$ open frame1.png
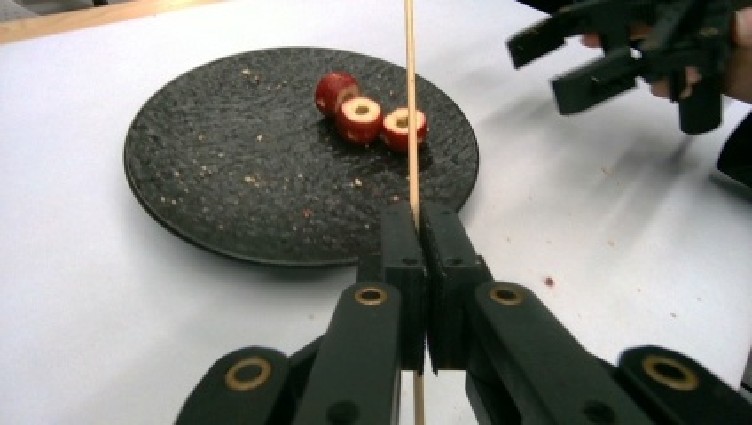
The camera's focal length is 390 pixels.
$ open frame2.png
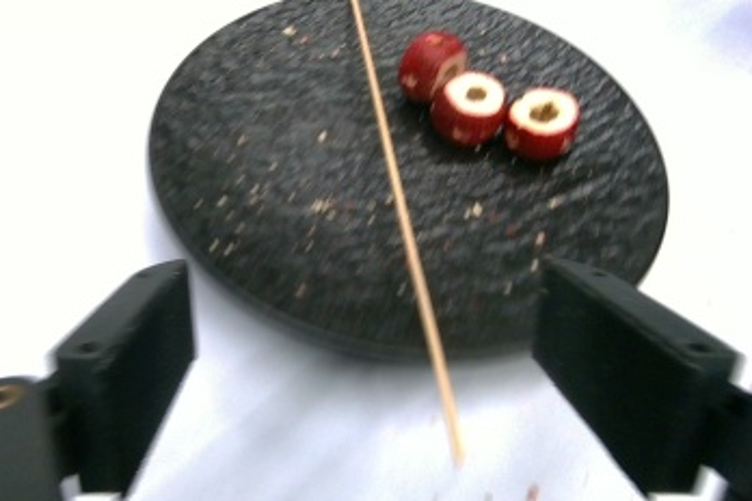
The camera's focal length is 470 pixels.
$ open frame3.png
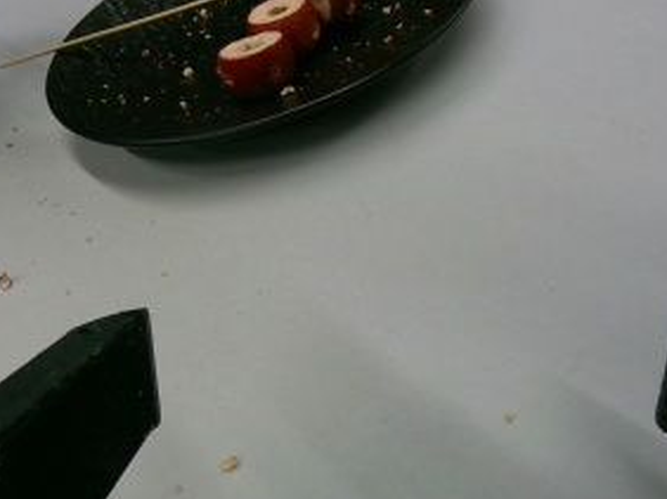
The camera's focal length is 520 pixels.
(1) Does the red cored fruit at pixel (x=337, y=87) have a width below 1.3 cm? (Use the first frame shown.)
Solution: No
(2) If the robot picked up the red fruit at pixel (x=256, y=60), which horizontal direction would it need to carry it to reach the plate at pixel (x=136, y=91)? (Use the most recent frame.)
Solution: Left
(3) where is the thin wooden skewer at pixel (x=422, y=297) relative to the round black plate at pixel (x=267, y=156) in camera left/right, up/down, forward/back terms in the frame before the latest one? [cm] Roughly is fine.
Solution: Right: 6 cm, down: 6 cm, back: 4 cm
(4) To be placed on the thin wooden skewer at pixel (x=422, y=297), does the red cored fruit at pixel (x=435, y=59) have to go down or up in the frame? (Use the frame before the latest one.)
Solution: Down
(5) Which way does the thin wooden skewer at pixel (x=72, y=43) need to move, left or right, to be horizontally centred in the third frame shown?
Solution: Right
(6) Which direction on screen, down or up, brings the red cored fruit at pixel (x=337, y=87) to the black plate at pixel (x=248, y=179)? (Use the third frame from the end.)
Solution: Down
